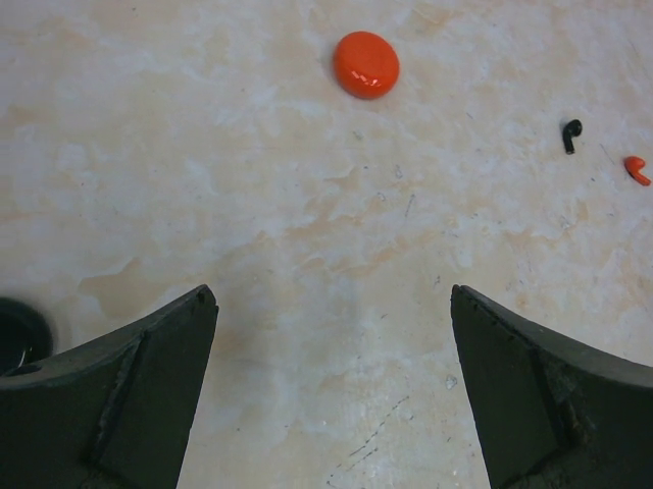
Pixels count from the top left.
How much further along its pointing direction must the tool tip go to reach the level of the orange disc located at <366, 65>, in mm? Approx. 191 mm.
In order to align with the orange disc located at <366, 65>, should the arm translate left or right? Right.
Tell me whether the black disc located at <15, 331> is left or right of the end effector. Left.
